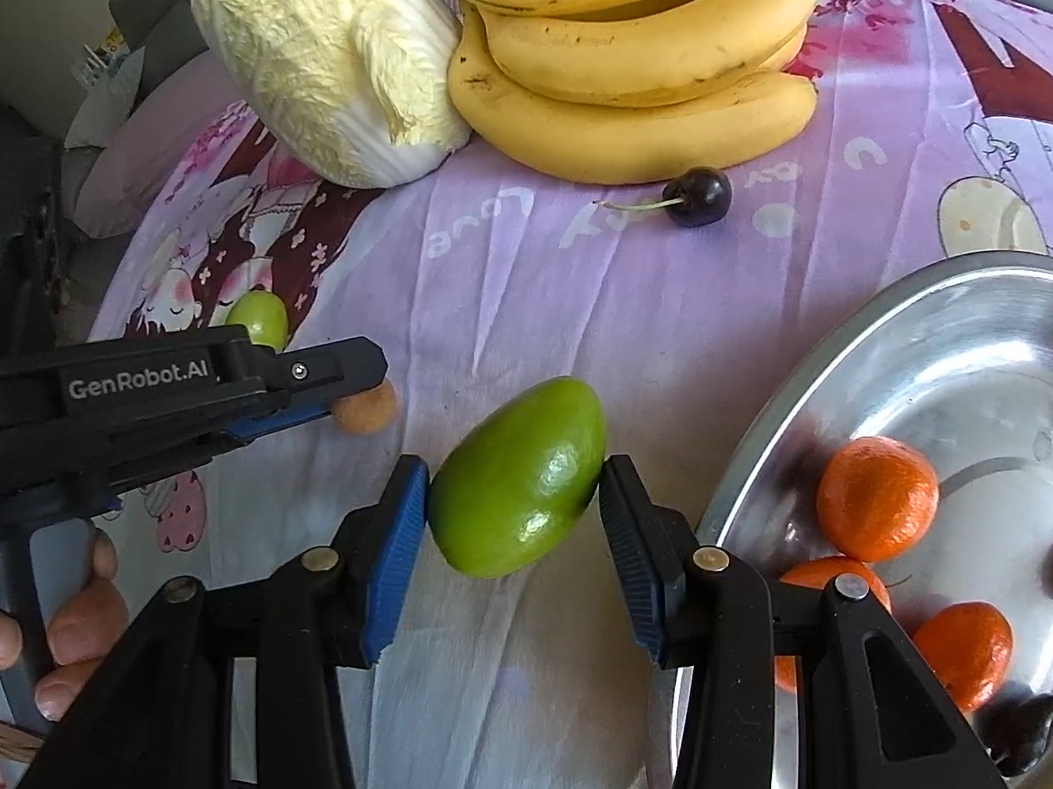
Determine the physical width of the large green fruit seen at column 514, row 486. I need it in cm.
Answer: About 3.3 centimetres.
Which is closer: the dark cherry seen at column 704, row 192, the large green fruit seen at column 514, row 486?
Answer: The large green fruit.
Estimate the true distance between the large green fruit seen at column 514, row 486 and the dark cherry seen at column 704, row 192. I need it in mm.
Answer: About 124 millimetres.
